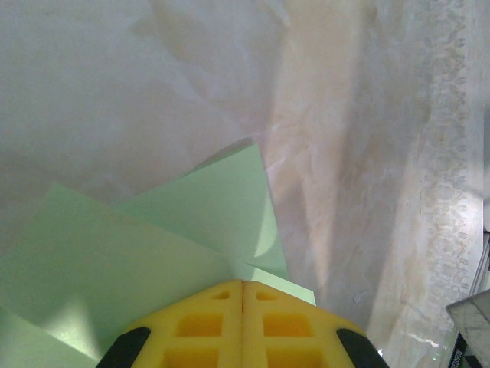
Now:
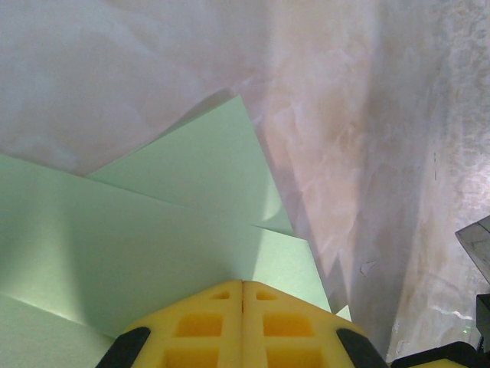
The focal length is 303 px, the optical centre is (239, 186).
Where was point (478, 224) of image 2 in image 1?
moved
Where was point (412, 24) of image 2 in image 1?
[409, 74]
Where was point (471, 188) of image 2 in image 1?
[447, 221]
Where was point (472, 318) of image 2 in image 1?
[442, 346]
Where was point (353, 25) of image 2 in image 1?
[363, 76]
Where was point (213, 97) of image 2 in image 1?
[248, 140]
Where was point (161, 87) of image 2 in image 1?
[208, 131]
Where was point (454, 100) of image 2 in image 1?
[438, 142]
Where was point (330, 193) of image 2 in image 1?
[334, 228]
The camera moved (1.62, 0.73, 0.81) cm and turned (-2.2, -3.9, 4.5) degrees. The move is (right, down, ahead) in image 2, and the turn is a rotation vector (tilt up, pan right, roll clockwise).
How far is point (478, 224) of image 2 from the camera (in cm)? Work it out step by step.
Match in image 1: it moved, so can't triangulate
Depth by eye ≈ 11.8 cm
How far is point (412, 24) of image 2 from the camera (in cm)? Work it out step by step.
Match in image 1: (409, 74)
Lens distortion: small
Without the rotation = (409, 74) rotated by (2.2, 3.9, -4.5) degrees = (430, 41)
Parallax in x = 430 - 412 = 18 px
Pixels from centre = 430 - 239 = 191 px
Depth = (focal length · move right - pixels from centre · move ahead) / parallax = (303 · 1.62 - 191 · 0.81) / 18 = (490.86 - 154.71) / 18 = 336.15 / 18 = 18.7 cm
